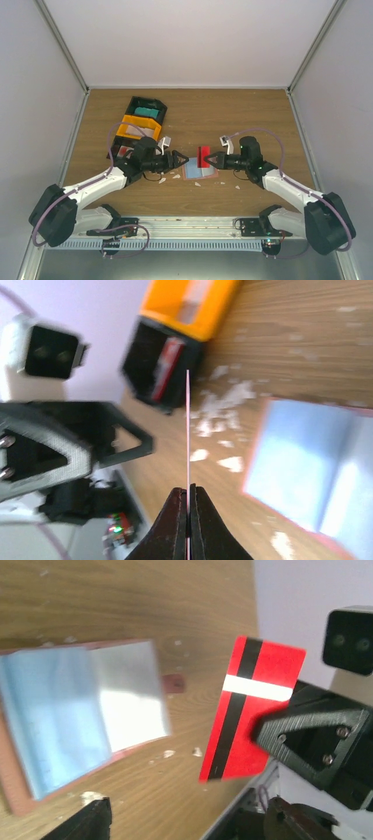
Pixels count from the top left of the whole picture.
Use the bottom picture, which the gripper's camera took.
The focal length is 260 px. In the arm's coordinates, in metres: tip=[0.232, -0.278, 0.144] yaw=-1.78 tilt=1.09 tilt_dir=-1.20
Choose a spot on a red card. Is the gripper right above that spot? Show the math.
Red card: at (250, 717)
Spot straight below the gripper: (13, 784)
Gap right in the picture: about 0.065 m
Gap up in the picture: about 0.039 m
Picture right, in the arm's axes = (cos(yaw), sin(yaw)) = (cos(-1.78), sin(-1.78)) = (-0.208, -0.978)
Picture up, in the arm's axes = (-sin(yaw), cos(yaw)) = (0.978, -0.208)
Move = gap right * picture right + gap up * picture up = 0.065 * (-0.208, -0.978) + 0.039 * (0.978, -0.208) = (0.025, -0.072) m
Target = tip + move = (0.232, -0.278) + (0.025, -0.072) = (0.257, -0.350) m
Distance to move = sqrt(0.025^2 + (-0.072)^2) = 0.076 m
Lined up (within 0.02 m)? 0.076 >= 0.02, so no
